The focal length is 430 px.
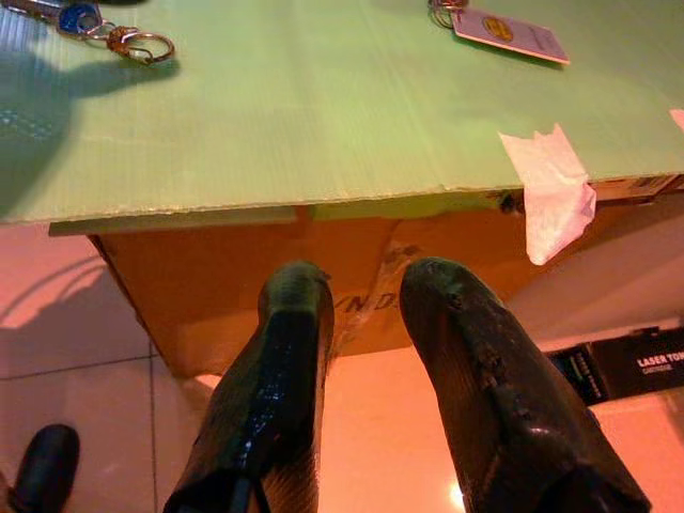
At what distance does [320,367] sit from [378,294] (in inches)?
15.92

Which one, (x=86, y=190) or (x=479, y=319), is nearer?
(x=479, y=319)

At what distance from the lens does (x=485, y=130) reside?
0.242 meters

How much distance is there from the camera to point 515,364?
0.203ft

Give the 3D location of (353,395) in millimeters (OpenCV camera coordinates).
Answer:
(21, 242, 724)

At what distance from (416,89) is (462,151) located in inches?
1.97

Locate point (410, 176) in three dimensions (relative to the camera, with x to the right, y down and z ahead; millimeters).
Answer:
(35, -38, 210)

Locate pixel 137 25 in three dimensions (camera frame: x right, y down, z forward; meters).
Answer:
(-0.108, -0.122, 0.223)

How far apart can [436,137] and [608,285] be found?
0.391 metres

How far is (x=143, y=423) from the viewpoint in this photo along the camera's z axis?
2.127ft

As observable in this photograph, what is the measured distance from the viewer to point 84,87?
7.67 inches

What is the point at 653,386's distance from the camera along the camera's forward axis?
2.380 ft

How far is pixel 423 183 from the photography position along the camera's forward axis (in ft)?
0.689

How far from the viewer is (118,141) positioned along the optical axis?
0.184m

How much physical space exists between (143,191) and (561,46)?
0.310 meters

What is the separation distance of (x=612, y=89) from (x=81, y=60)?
33.3 centimetres

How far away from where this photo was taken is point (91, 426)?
63.4 centimetres

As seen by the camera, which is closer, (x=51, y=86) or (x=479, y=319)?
(x=479, y=319)

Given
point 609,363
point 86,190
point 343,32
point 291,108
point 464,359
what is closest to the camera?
point 464,359

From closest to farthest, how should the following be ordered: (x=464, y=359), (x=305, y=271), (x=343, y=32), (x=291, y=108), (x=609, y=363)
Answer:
1. (x=464, y=359)
2. (x=305, y=271)
3. (x=291, y=108)
4. (x=343, y=32)
5. (x=609, y=363)

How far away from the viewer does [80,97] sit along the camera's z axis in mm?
191

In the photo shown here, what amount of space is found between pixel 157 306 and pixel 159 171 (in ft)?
0.840

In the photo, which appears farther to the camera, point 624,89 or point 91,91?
point 624,89
